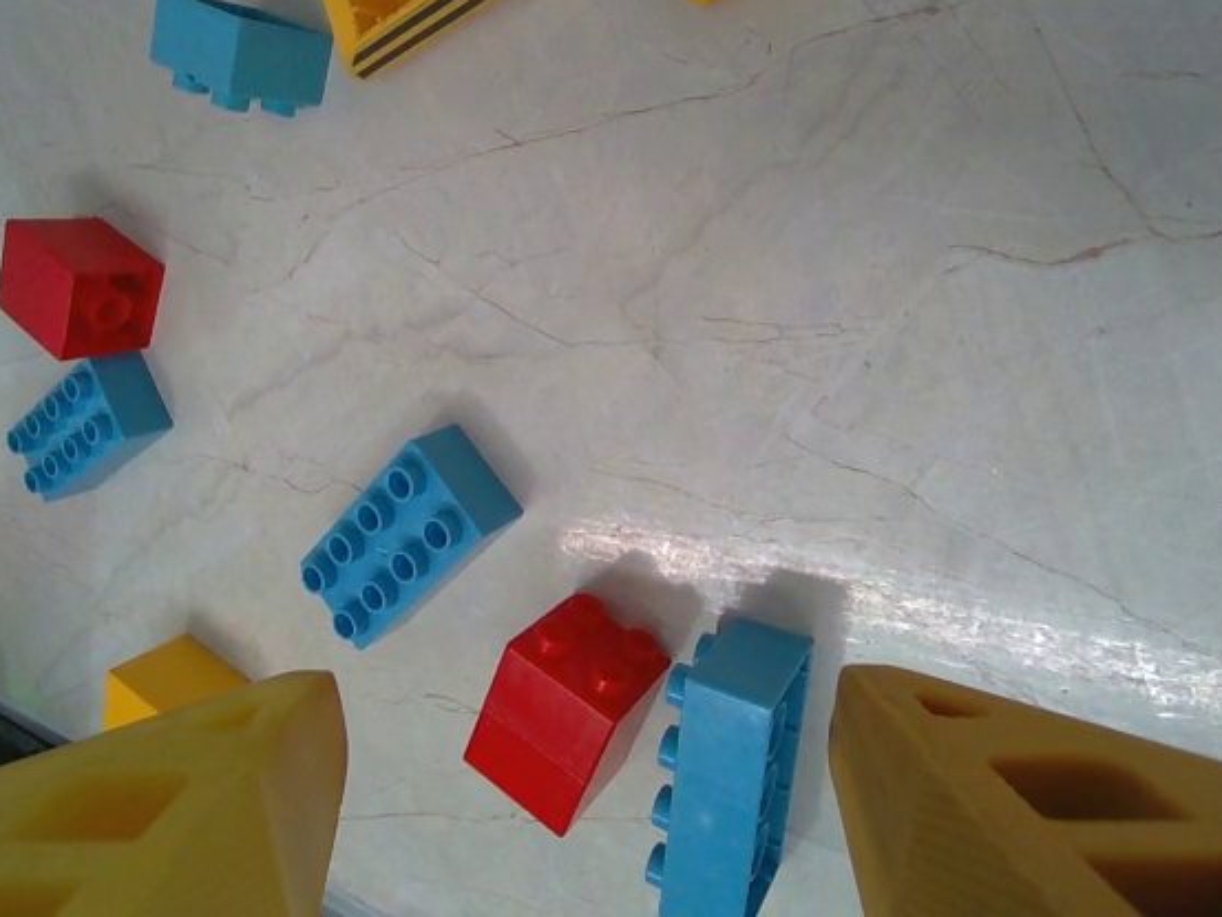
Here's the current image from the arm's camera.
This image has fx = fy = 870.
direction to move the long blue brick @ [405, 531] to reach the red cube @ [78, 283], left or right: left
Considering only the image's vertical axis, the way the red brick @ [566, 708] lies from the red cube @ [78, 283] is down.
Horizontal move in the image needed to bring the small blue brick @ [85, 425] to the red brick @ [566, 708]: right.
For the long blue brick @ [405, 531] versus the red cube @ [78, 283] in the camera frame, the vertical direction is down.
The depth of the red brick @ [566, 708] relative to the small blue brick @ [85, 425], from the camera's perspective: closer.
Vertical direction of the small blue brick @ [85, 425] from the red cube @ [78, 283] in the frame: down
